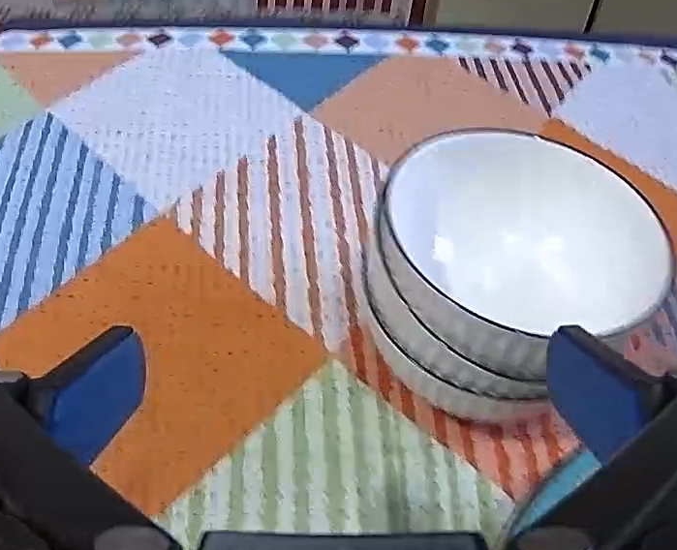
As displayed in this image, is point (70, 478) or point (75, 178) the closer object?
point (70, 478)

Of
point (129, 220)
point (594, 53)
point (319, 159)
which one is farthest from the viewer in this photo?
point (594, 53)

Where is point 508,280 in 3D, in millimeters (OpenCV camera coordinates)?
(74, 3, 312)

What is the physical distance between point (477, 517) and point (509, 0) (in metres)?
1.172

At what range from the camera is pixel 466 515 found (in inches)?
11.57

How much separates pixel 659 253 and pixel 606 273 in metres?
0.027

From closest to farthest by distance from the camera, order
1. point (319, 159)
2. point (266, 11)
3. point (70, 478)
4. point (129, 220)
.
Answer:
point (70, 478) < point (129, 220) < point (319, 159) < point (266, 11)

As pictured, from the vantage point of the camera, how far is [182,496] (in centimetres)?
28.8

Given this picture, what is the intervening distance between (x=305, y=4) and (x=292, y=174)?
0.920 meters

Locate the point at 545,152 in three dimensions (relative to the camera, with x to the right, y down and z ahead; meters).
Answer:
(0.092, -0.053, 0.307)

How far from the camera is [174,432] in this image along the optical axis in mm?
306

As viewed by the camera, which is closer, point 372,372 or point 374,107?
point 372,372

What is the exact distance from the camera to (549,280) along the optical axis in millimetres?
308

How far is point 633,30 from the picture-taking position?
4.344 feet

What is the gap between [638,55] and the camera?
0.531m

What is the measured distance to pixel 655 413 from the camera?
0.098m

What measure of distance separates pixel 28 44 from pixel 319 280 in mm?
289

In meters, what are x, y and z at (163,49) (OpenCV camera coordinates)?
(-0.123, -0.154, 0.476)

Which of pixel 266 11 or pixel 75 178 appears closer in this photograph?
pixel 75 178

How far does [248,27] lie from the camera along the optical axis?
19.76 inches

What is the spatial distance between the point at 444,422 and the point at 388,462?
33 mm

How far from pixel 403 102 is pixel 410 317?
24.2 cm

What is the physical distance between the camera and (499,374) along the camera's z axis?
253 millimetres
